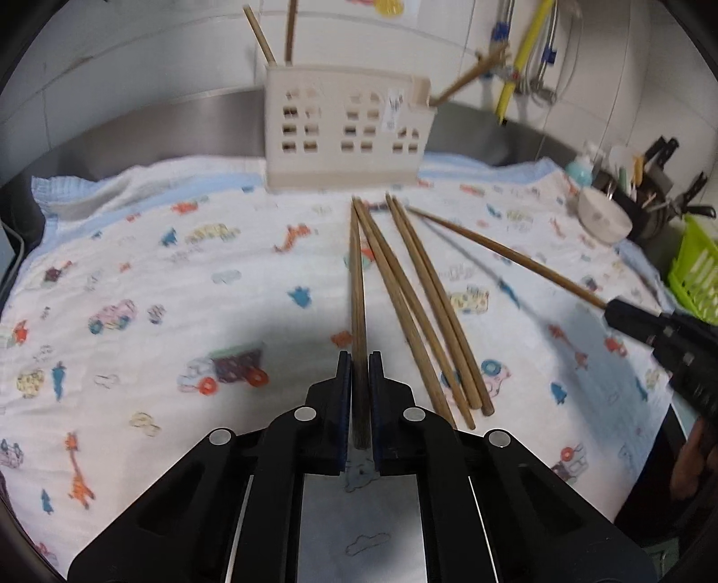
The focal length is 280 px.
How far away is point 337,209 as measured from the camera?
0.874 feet

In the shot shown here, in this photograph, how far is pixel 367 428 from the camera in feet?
0.389

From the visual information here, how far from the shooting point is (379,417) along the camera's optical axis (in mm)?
80

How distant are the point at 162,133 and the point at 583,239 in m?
0.623

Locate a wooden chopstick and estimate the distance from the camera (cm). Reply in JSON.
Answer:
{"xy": [358, 287], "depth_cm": 18.4}

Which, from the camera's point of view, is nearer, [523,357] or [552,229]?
[523,357]

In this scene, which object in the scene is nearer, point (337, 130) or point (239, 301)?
point (239, 301)

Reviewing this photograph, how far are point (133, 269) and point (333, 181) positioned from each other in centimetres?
22.4

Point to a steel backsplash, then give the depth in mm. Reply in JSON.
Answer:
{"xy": [157, 130], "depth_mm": 225}

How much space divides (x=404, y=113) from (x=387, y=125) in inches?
0.94

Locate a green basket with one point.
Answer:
[698,274]

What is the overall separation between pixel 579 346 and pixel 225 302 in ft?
0.945

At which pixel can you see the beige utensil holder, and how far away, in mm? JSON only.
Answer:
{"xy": [346, 130], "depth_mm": 249}

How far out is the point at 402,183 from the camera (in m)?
0.328

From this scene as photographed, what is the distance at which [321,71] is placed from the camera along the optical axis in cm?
19.2

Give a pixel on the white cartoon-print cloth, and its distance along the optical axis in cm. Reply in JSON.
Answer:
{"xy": [157, 278], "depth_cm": 17.4}

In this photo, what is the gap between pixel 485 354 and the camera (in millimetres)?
172

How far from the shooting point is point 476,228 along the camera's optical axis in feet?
0.933

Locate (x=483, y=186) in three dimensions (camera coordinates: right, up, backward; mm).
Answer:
(192, 163, -384)

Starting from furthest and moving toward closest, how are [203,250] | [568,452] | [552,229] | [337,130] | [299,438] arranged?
[552,229], [337,130], [203,250], [568,452], [299,438]

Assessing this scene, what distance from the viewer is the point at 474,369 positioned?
0.159 meters

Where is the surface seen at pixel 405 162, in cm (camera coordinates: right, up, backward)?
(5.3, 15.4, -30.5)
